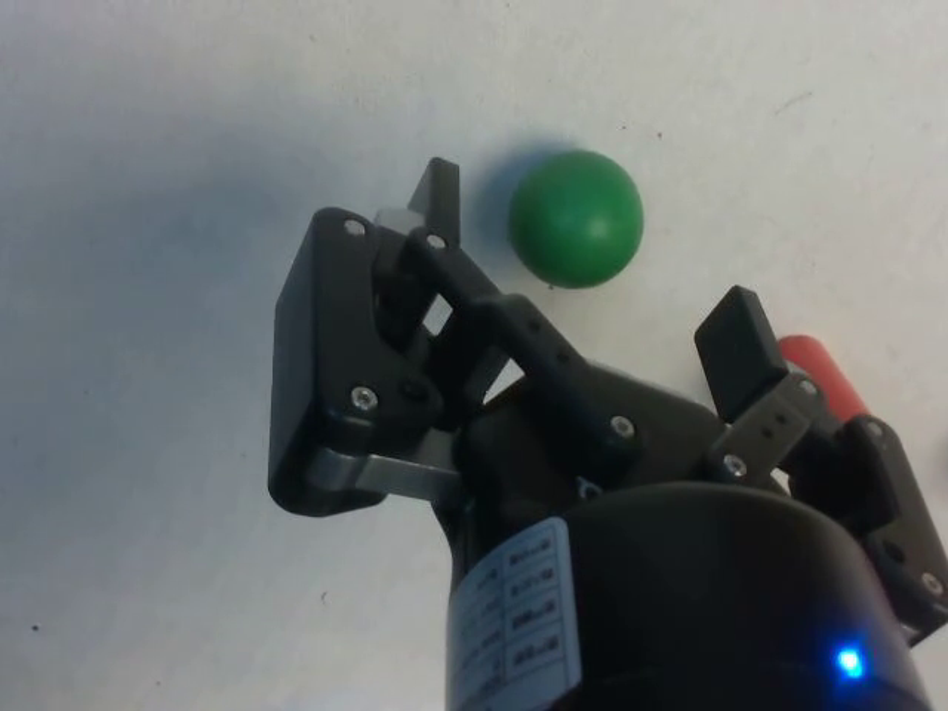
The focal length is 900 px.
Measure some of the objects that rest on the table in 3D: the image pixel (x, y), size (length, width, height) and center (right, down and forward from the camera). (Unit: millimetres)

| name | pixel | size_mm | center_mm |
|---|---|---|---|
| green ball | [576, 219] | [40, 36, 43] | [30, -49, 290] |

